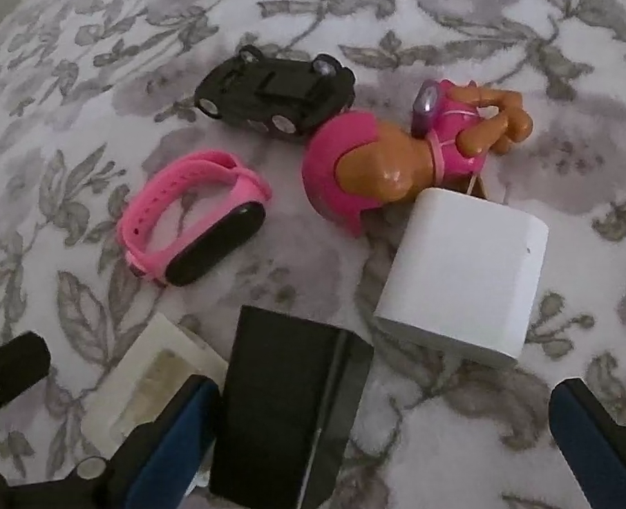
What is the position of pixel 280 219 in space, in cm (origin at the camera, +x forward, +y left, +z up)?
(16.4, 1.3, 1.3)

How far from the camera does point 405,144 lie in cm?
12.6

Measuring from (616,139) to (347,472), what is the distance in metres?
0.16

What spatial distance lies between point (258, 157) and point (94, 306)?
0.331 feet

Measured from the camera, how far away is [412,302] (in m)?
0.11

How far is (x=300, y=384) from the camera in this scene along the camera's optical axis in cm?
9.7

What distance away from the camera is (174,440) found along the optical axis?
8.5cm

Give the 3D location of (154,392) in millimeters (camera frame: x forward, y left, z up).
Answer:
(125, 52, -43)

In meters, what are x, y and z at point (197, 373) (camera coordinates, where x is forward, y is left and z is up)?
(0.122, 0.036, -0.035)

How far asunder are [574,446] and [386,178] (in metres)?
0.09

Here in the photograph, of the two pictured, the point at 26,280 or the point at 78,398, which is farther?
the point at 26,280

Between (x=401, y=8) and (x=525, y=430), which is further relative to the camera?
(x=401, y=8)

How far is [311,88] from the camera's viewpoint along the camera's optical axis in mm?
152

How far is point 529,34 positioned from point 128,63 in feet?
0.81

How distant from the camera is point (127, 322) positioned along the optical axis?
168 mm

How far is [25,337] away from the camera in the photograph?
5.49 inches

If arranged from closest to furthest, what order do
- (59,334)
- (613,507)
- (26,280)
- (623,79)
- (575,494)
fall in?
(613,507)
(575,494)
(623,79)
(59,334)
(26,280)

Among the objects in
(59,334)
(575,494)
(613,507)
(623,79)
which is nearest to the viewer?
(613,507)

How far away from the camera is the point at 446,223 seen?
0.12 metres

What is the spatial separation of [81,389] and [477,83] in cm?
21.8

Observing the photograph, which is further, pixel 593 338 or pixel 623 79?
pixel 623 79

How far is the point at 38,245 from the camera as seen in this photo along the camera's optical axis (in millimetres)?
207

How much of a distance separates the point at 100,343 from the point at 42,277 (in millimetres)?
65
